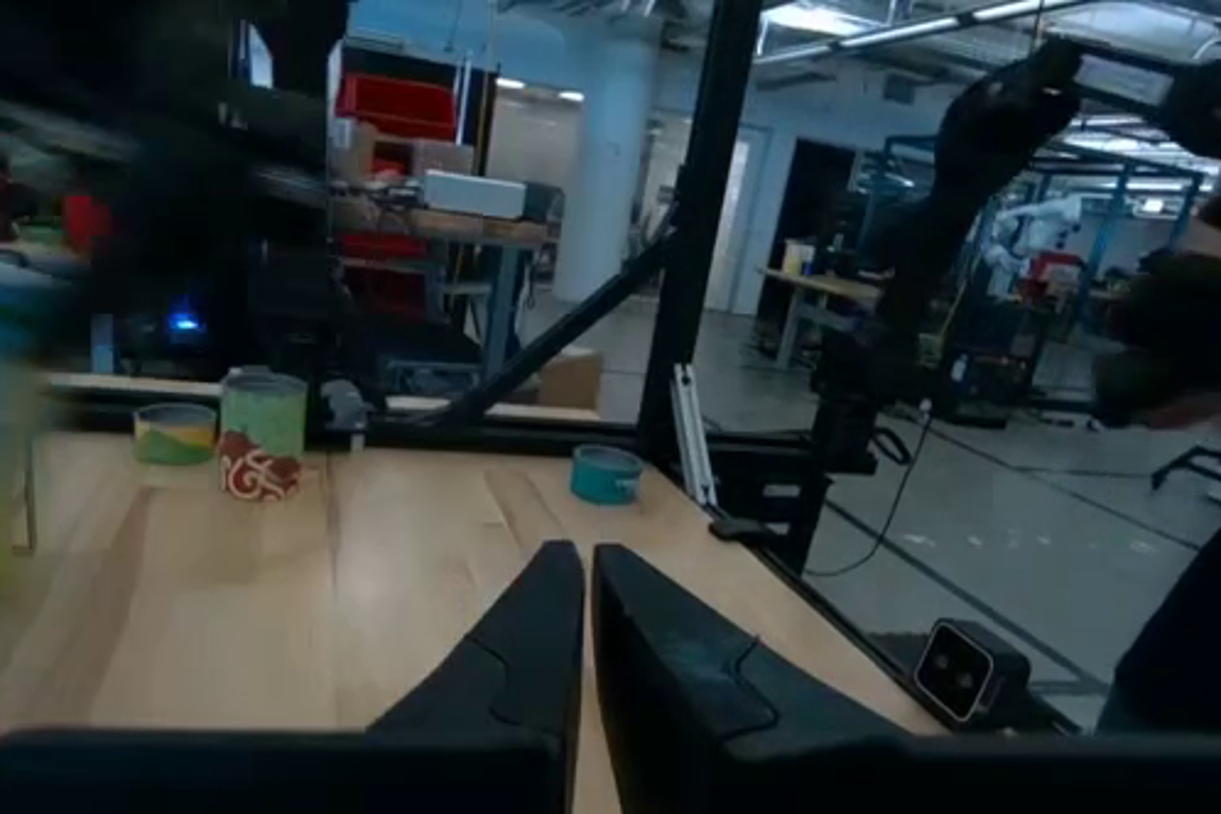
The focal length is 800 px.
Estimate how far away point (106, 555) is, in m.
0.482
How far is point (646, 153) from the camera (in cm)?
481.9
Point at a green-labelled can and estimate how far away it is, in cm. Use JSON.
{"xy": [258, 435], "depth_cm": 60.2}
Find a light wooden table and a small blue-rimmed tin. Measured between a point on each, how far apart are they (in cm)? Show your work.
Light wooden table: at (378, 577), depth ≈ 51.1 cm
Small blue-rimmed tin: at (601, 474), depth ≈ 72.0 cm
Difference in the image plane ≈ 17.3 cm
Depth difference = 72.0 - 51.1 = 20.9 cm
Distance = sqrt(difference in the image plane^2 + depth difference^2) = sqrt(17.3^2 + 20.9^2) = 27.1 cm
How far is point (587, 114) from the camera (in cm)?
471.6
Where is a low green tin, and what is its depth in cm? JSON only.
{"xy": [175, 435], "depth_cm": 65.0}
